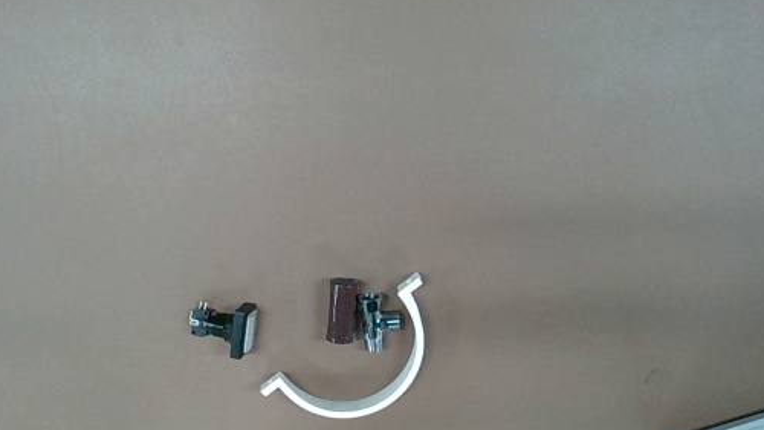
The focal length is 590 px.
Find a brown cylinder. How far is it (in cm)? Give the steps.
Position in the image: (341, 325)
Endpoints: (341, 343), (346, 279)
Size in pixels = √((346 - 341)² + (343 - 279)²) = 64 px
Real size ≈ 6.3 cm
Depth = focal length · real size / size in pixels = 590 · 6.3 / 64 = 58.1 cm
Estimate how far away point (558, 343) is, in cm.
60.9
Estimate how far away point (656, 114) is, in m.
0.552
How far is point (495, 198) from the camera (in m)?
0.573
